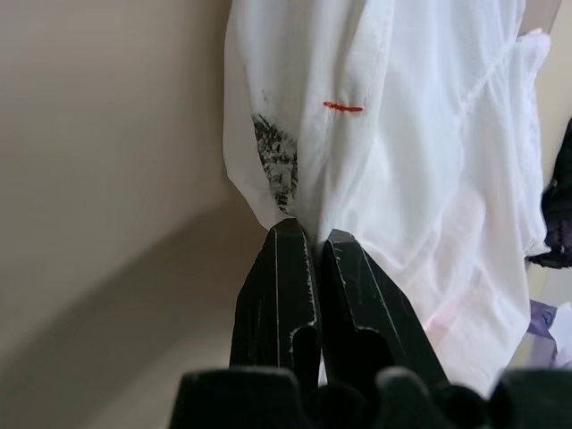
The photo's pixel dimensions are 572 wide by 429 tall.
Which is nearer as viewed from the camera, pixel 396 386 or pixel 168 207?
pixel 396 386

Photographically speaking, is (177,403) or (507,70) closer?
(177,403)

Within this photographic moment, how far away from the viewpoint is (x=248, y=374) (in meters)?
0.051

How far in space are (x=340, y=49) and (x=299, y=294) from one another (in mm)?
54

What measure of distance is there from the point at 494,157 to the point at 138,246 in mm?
220

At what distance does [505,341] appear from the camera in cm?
23.3

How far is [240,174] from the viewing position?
0.325 ft

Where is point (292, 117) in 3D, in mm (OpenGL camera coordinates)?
(3, 22, -80)

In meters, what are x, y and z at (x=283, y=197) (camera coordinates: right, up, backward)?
(0.001, 0.003, -0.085)

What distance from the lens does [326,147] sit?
78mm

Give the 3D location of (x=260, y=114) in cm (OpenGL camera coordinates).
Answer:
(-0.5, 2.3, -8.2)

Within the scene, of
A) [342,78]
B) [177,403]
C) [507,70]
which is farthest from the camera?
[507,70]

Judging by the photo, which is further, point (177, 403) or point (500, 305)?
point (500, 305)

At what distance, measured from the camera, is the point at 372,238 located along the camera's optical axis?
0.123 m

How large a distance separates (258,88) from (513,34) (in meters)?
0.212

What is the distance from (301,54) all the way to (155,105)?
41mm

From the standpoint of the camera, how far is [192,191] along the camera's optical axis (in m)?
0.105

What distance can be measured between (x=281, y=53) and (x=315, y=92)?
0.041 feet

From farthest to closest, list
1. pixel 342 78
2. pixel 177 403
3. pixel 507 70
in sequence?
pixel 507 70 > pixel 342 78 > pixel 177 403

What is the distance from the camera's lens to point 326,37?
0.077 m

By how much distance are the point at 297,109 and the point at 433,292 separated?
15.5 cm

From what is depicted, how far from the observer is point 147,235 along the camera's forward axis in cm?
9.8

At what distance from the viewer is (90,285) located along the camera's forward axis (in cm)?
9.2
